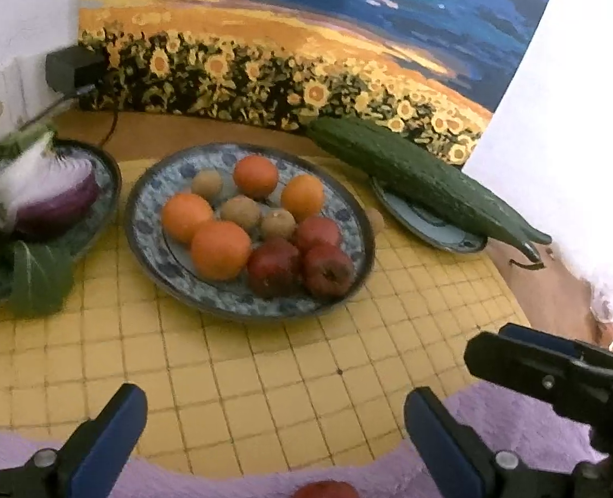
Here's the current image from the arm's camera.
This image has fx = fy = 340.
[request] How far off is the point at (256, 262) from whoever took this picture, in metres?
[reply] About 0.184m
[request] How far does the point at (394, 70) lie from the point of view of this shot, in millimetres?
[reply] About 324mm
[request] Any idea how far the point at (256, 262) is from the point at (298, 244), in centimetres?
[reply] About 4.0cm
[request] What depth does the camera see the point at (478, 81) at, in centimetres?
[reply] About 32.5cm
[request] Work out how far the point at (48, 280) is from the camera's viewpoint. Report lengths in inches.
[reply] About 5.6in
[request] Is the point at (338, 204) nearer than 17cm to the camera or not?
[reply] No
